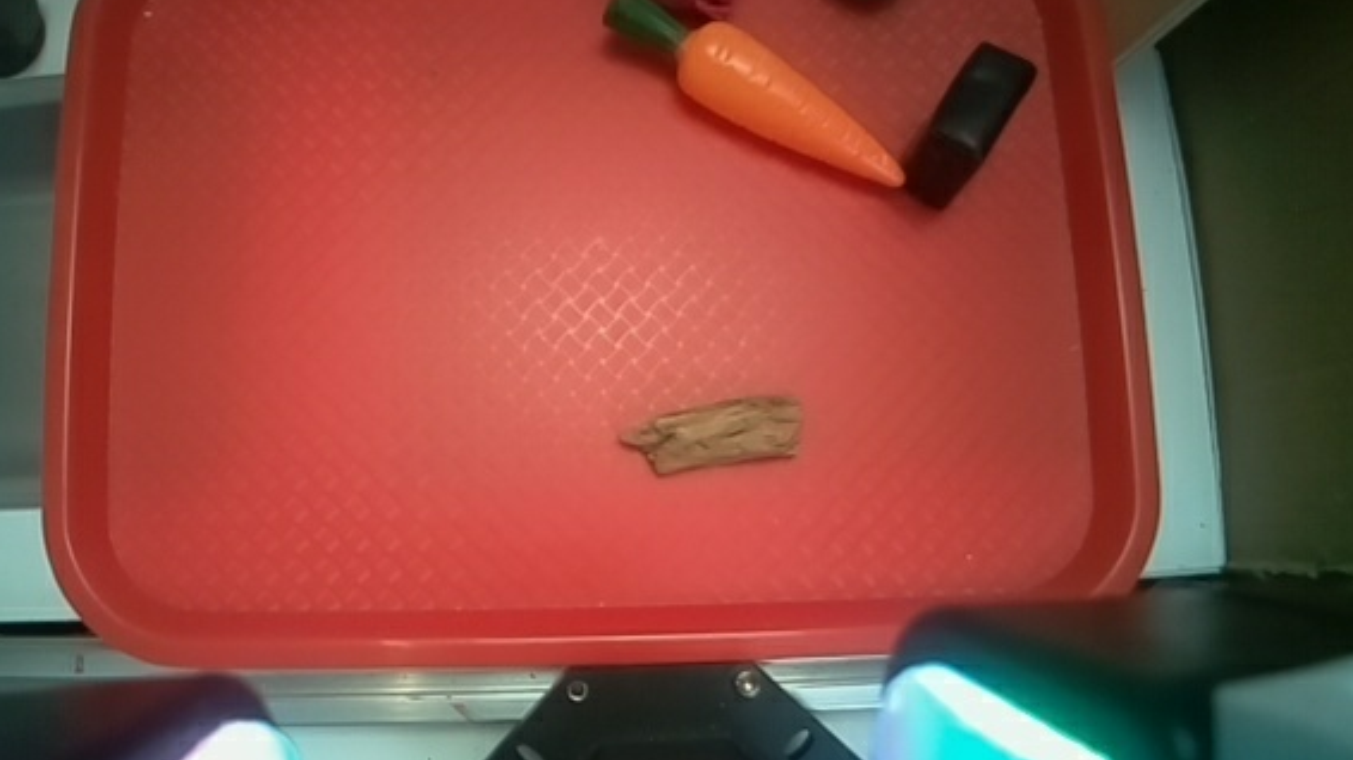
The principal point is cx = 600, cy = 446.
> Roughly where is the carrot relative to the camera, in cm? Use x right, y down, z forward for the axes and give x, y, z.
6.4, -12.6, 28.5
